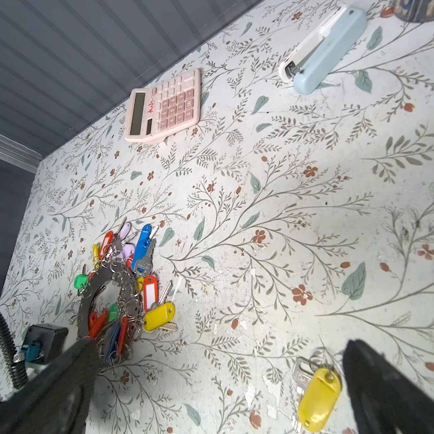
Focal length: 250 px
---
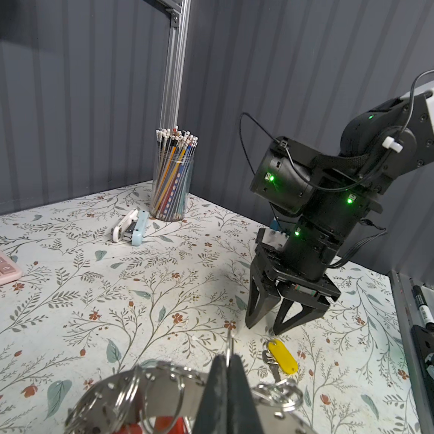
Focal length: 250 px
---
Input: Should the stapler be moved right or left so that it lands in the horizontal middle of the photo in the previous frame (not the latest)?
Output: Left
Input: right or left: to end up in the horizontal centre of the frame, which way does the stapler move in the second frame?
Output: Right
